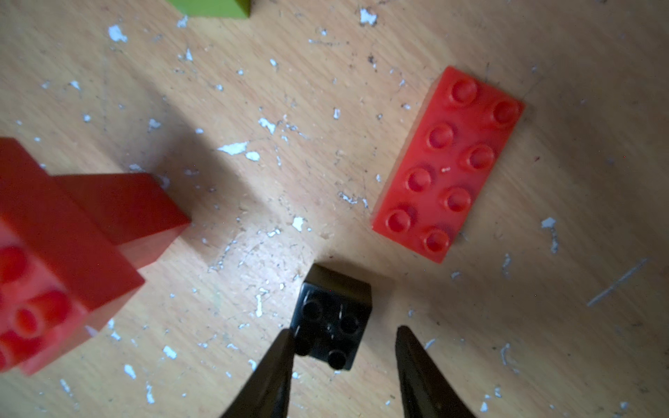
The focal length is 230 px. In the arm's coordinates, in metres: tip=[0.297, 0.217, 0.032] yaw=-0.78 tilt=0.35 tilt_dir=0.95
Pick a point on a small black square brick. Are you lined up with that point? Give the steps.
Small black square brick: at (333, 318)
Where the gripper would land: (340, 338)
Offset right in the image ≈ -0.003 m
Offset up in the image ≈ 0.007 m
Image right, in the arm's axes = (cos(yaw), sin(yaw)) = (cos(-0.78), sin(-0.78)) = (0.711, -0.703)
Image up, in the arm's axes = (-sin(yaw), cos(yaw)) = (0.703, 0.711)
Move = offset right × image right + offset up × image up = -0.003 × (0.711, -0.703) + 0.007 × (0.703, 0.711) = (0.003, 0.007) m
New position = tip + move = (0.297, 0.217) + (0.003, 0.007) = (0.300, 0.224) m
Distance to move = √(0.003² + 0.007²) = 0.008 m
Lined up (within 0.02 m)? 0.008 < 0.02, so yes
